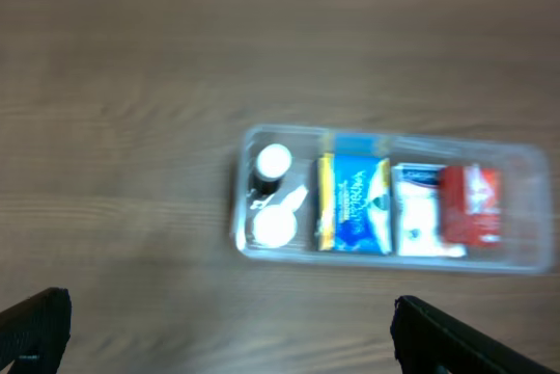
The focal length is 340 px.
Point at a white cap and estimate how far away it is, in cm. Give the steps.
Position in the image: (274, 159)
Opposite edges: (273, 144), (273, 180)
Apparent size = 180 - 144 = 36 px
Real size ~ 3.3 cm
Depth = focal length * real size / apparent size = 340 * 3.3 / 36 = 31.2 cm
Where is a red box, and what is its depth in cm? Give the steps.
Position in the image: (470, 182)
Opposite edges: (470, 166), (470, 244)
Apparent size = 244 - 166 = 78 px
Real size ~ 8.4 cm
Depth = focal length * real size / apparent size = 340 * 8.4 / 78 = 36.6 cm
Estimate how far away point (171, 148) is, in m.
0.43
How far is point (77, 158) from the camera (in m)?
0.42
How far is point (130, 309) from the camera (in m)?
0.40
